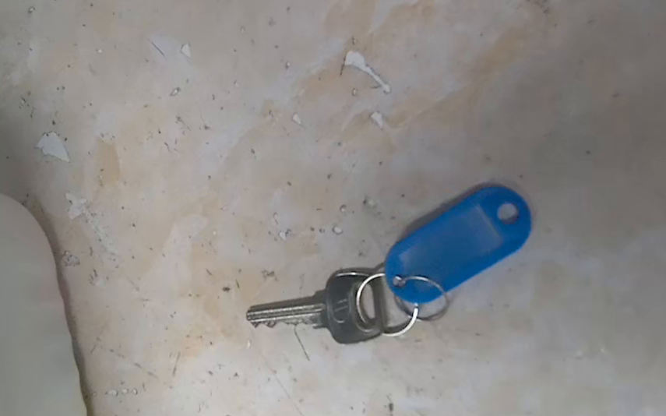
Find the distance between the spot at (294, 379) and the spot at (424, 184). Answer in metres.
0.080m.
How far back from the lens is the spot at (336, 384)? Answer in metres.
0.193m.
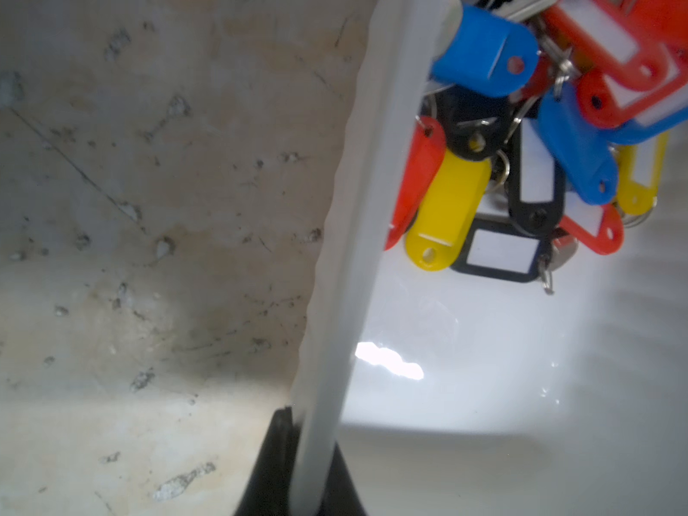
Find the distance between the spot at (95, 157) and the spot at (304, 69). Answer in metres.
0.076m.
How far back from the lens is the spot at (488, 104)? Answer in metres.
0.104m.
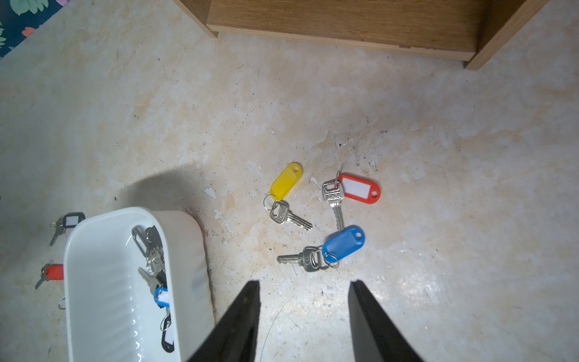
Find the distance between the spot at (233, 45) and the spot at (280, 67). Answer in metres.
0.078m.
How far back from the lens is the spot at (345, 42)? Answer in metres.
0.213m.
